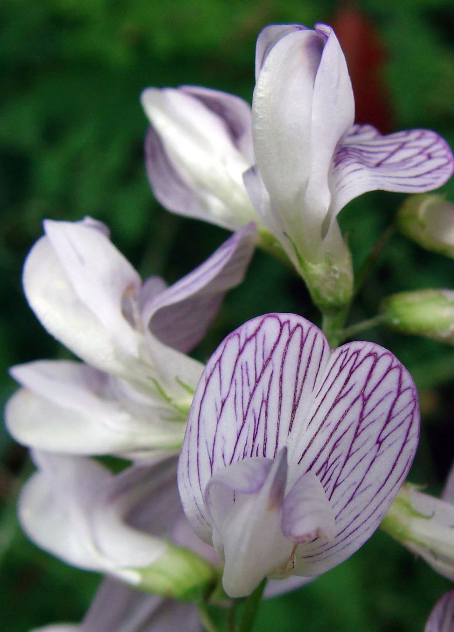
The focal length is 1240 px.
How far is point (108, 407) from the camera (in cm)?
7.9
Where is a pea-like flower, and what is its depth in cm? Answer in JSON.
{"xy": [294, 450], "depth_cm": 6.5}
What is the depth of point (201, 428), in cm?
6.5
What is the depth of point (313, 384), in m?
0.07
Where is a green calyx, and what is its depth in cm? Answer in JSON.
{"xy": [179, 575], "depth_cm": 8.1}
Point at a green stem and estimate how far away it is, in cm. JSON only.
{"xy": [373, 257], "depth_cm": 7.6}
